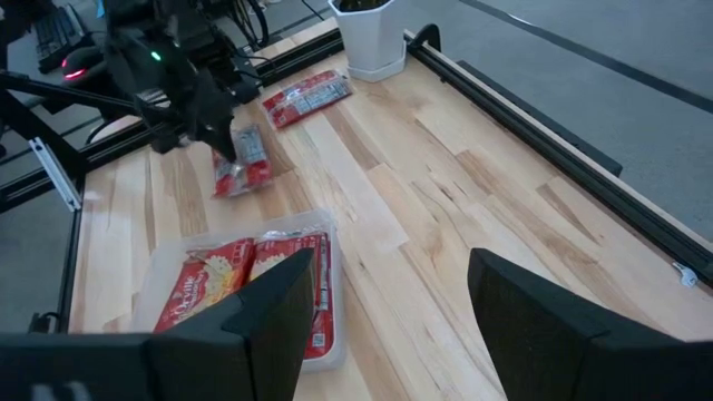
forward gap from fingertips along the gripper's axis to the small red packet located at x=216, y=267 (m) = 0.29
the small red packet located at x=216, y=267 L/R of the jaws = left
